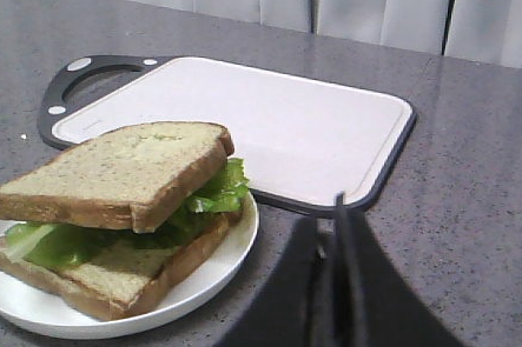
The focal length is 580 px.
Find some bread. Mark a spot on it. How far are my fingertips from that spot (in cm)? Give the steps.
Where the fingertips would meet: at (335, 259), depth ≈ 11.7 cm
Bread: at (105, 184), depth ≈ 35.2 cm
Ahead = object depth − fingertip depth = 35.2 − 11.7 = 23.5 cm
Right of the fingertips ≈ -13.3 cm
Down from the fingertips ≈ 1.9 cm
Total distance = √(ahead² + right² + down²) = √(23.5² + (-13.3)² + 1.9²) = 27.1 cm
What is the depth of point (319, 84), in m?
0.678
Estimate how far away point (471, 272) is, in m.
0.405
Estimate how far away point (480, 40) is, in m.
0.801
